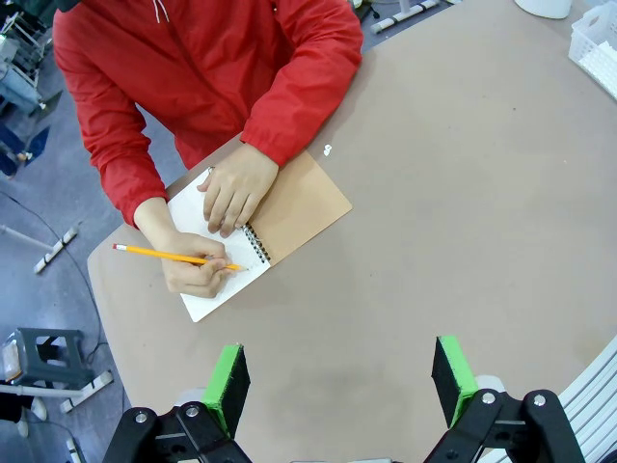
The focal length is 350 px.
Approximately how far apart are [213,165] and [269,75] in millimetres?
208

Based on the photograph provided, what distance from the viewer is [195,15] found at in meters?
0.46

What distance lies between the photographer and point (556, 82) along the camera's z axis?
438 millimetres

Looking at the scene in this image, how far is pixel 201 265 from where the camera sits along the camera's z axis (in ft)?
1.43

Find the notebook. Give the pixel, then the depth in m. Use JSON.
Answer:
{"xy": [289, 207], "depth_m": 0.495}

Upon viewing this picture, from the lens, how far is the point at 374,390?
1.266ft

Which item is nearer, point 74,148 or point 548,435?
point 548,435

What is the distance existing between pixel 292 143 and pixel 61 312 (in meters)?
1.94

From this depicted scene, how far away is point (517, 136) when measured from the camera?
0.43 meters

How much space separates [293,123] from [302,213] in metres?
0.13

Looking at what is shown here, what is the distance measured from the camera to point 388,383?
383mm

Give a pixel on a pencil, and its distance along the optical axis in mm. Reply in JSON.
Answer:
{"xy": [174, 257], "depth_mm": 433}

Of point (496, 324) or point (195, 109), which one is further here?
point (195, 109)

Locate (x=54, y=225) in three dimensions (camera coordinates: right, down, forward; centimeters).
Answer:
(-169.8, -6.8, 192.3)

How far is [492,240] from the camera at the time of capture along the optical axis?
402 millimetres

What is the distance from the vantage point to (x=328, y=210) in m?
0.48

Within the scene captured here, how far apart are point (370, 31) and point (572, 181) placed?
5.767 feet

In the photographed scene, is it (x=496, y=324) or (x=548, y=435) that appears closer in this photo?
(x=548, y=435)

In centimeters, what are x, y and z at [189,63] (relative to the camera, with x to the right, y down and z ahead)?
(-20.1, -29.4, 52.5)
